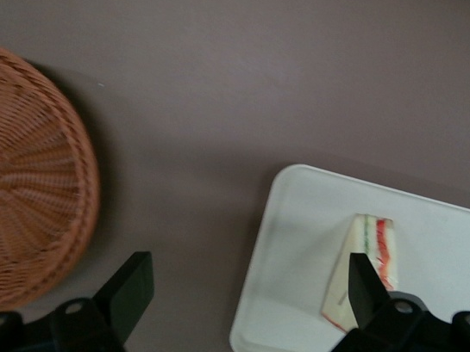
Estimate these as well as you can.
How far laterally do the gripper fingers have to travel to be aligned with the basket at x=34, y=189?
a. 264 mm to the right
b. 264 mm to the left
b
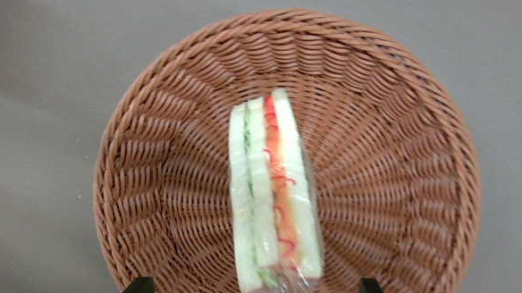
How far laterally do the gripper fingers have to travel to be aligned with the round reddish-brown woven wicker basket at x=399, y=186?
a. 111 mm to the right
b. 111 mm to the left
a
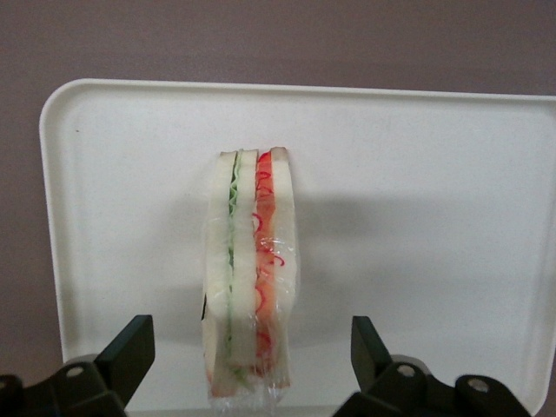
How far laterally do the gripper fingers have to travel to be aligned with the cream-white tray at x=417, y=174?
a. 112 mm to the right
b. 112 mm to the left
a
